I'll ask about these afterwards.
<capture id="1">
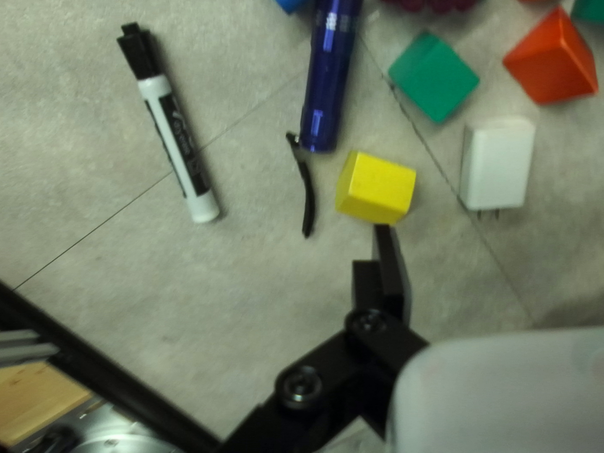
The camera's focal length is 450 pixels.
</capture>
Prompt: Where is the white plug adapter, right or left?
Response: right

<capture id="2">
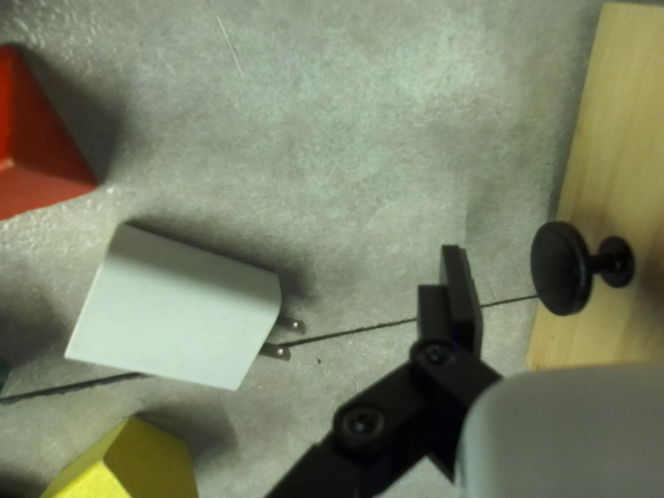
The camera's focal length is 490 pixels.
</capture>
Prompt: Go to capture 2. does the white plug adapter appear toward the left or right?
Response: left

